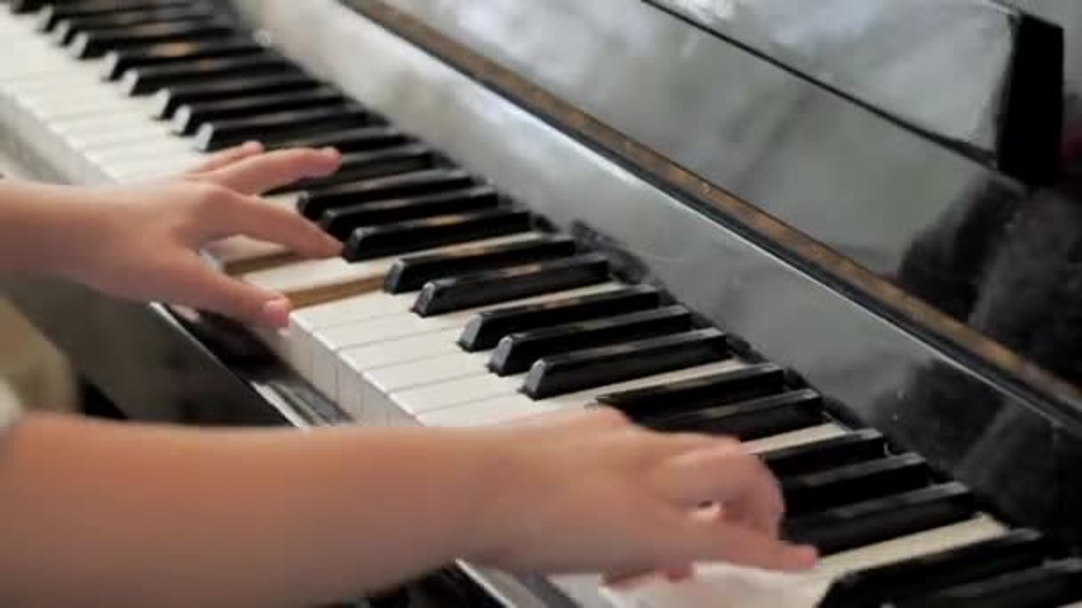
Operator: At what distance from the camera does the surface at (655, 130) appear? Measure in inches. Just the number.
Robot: 46.0
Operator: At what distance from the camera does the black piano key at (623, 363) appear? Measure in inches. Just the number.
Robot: 42.4
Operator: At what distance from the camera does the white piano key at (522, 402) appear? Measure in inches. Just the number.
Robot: 41.3
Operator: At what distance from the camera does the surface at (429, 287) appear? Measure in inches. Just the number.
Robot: 44.6
